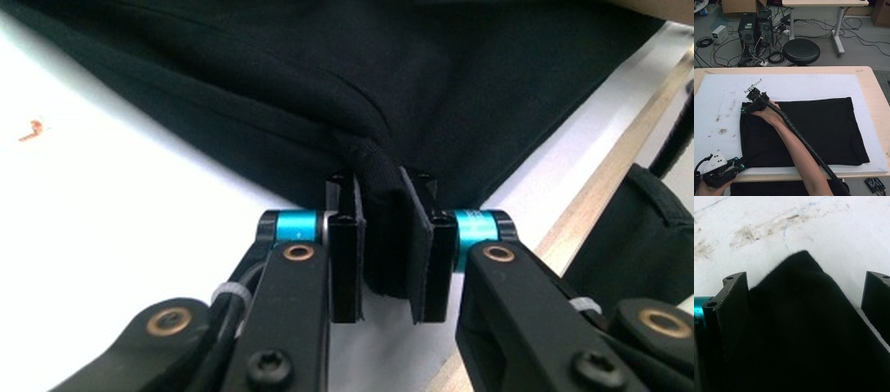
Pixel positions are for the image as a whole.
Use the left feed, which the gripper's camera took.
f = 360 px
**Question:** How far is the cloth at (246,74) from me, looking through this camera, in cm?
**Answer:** 13.6 centimetres

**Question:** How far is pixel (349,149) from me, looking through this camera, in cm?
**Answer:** 11.9 centimetres

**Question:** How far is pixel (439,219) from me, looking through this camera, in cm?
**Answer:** 8.1 centimetres

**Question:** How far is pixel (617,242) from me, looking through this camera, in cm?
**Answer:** 25.8 centimetres

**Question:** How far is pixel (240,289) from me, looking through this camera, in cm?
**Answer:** 6.8 centimetres

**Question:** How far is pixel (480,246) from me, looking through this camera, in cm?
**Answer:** 7.5 centimetres

